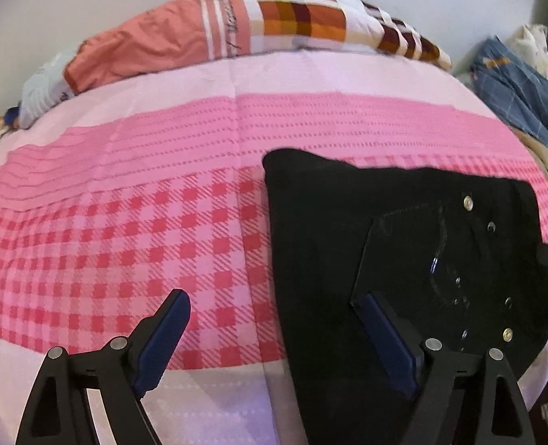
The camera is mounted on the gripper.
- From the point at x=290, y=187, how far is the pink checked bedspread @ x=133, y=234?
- 132 millimetres
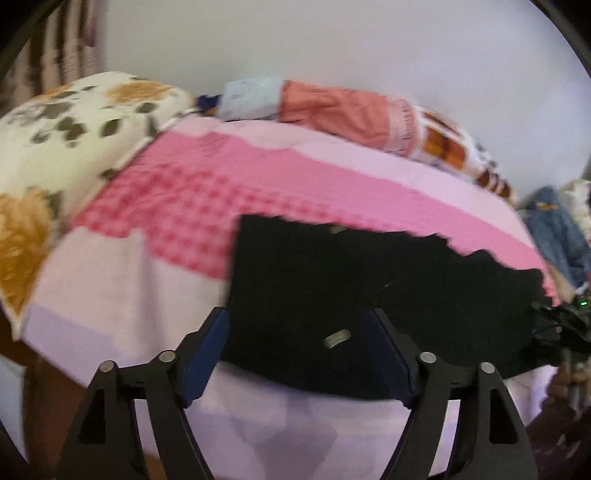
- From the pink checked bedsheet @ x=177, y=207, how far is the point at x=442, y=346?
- 373 millimetres
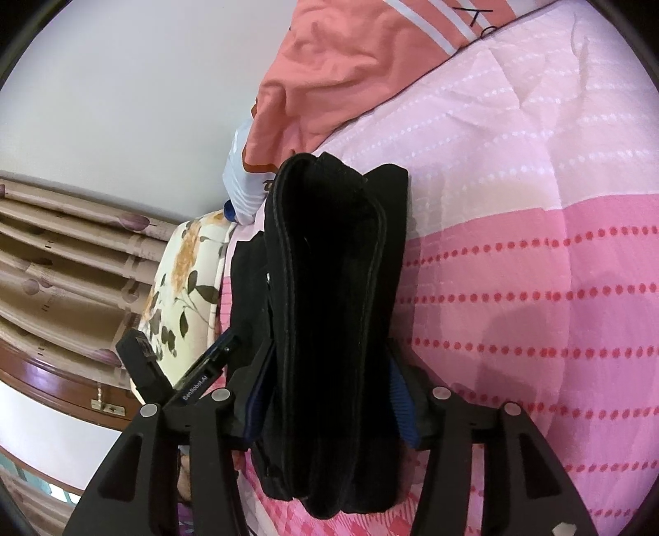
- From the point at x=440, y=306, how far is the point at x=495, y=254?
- 34 millimetres
